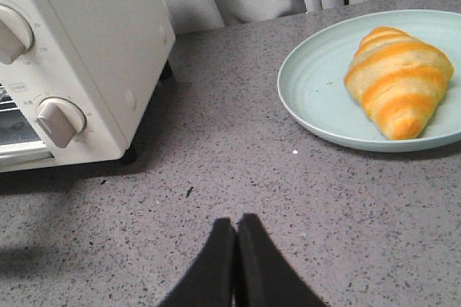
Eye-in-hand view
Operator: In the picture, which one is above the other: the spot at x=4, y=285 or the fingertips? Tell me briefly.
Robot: In the picture, the fingertips are above the spot at x=4, y=285.
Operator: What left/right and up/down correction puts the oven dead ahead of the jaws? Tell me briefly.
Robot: Move 12 centimetres left and 3 centimetres up.
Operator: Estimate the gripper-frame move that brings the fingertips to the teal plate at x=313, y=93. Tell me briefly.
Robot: You'd move 7 centimetres right, 3 centimetres down and 28 centimetres forward.
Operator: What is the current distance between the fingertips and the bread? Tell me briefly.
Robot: My estimate: 24 centimetres.
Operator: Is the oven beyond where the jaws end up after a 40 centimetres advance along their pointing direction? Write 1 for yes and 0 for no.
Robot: 0
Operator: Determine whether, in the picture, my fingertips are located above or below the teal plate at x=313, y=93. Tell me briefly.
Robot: In the picture, the fingertips are below the teal plate at x=313, y=93.
